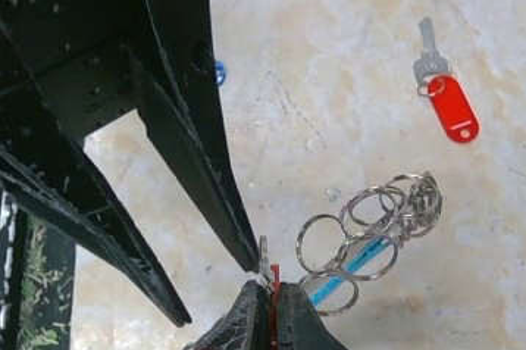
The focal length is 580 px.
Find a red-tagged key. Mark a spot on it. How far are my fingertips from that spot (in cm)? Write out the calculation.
Where the fingertips would meet: at (279, 295), depth ≈ 14.9 cm
Red-tagged key: at (448, 100), depth ≈ 37.5 cm
Forward = object depth − fingertip depth = 37.5 − 14.9 = 22.6 cm
Right of the fingertips ≈ 10.5 cm
Down from the fingertips ≈ -9.6 cm
Distance = √(forward² + right² + down²) = √(22.6² + 10.5² + (-9.6)²) = 26.7 cm
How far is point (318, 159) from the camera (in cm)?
37.1
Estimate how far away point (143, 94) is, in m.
0.186
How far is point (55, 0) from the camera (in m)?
0.143
